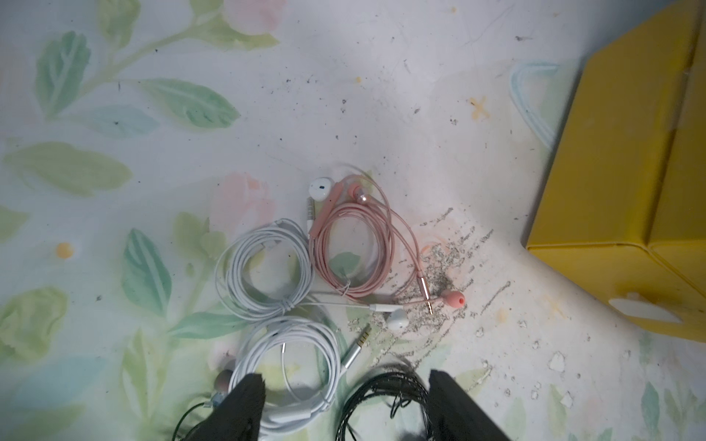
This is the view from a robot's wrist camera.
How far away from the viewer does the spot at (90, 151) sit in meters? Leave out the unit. 0.14
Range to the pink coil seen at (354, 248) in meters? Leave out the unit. 0.18
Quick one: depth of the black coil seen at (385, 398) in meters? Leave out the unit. 0.18
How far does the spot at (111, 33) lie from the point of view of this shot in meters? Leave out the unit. 0.15
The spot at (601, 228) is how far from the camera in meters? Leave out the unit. 0.17
